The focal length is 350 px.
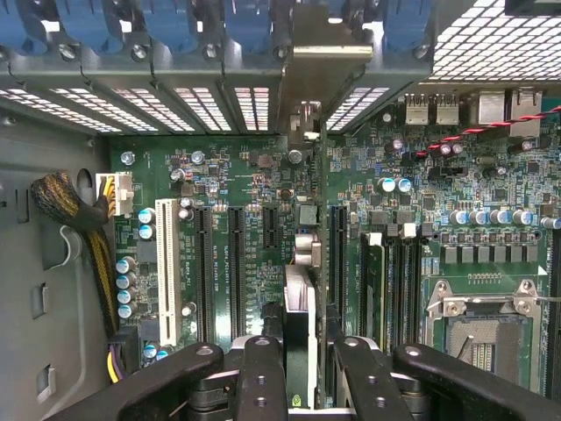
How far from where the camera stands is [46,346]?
0.156m

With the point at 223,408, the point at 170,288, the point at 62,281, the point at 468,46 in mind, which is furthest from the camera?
the point at 170,288

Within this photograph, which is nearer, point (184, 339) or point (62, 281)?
point (62, 281)

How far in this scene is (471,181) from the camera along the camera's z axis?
21.3 cm

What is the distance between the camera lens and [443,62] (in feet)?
0.488

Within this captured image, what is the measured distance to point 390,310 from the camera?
0.216 m

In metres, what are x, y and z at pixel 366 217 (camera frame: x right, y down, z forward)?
(0.054, 0.002, 0.212)

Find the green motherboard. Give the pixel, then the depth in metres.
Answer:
(255,175), 0.209 metres

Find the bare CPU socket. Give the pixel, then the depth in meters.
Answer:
[486,337], 0.218 meters

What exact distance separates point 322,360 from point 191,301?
11.6cm

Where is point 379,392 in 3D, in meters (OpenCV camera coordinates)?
(0.023, 0.041, 0.079)

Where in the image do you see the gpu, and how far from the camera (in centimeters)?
(301, 318), 12.0 centimeters

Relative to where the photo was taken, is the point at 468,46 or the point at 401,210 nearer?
the point at 468,46

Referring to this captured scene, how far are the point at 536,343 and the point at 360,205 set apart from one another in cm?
14.7

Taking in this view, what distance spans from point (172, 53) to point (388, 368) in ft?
0.363

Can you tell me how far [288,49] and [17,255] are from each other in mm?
132

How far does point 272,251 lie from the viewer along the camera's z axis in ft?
0.694

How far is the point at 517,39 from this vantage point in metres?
0.126

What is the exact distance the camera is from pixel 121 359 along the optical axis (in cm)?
18.7

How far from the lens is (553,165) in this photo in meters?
0.215
